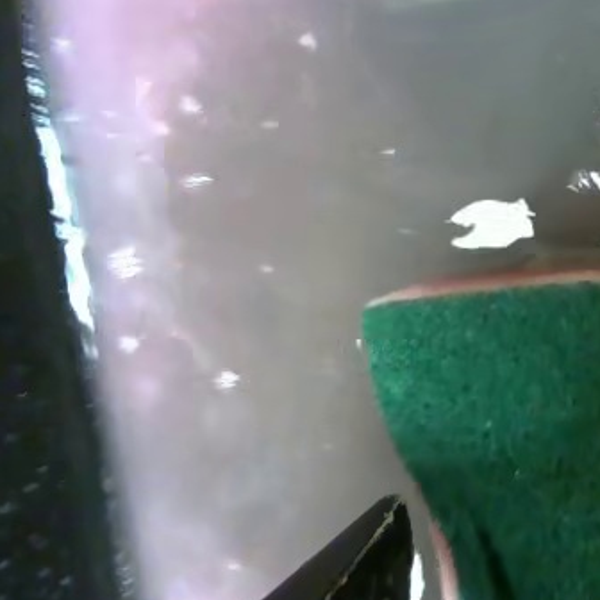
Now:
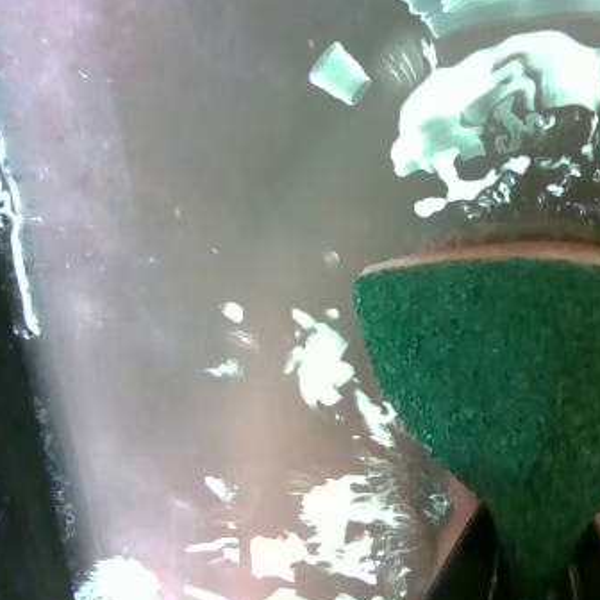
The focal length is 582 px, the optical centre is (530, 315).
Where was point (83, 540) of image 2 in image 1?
[137, 598]
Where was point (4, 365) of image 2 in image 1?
[75, 437]
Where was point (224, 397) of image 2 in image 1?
[273, 468]
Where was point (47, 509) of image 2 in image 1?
[107, 570]
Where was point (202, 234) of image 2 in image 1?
[258, 320]
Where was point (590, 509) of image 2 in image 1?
on the gripper
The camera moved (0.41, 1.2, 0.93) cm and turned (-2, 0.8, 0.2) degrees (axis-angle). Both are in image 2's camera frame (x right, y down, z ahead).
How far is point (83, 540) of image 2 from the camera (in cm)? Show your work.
Match in image 1: (137, 598)
Lens distortion: too large to triangulate
Depth by eye ~ 11.8 cm
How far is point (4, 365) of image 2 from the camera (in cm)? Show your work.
Match in image 1: (75, 437)
Lens distortion: too large to triangulate
Depth by eye ~ 10.7 cm
